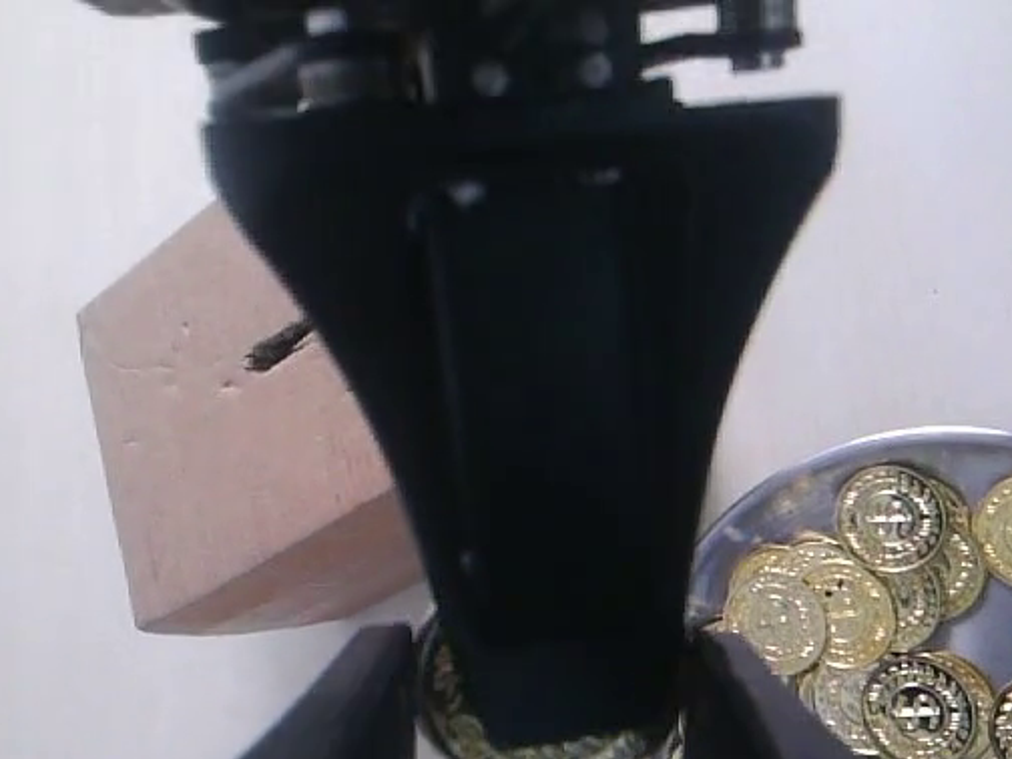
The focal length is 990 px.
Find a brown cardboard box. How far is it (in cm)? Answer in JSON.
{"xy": [258, 513], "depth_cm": 33.0}
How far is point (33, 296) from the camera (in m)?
0.601
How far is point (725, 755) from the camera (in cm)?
9.8
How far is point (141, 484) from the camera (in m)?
0.363
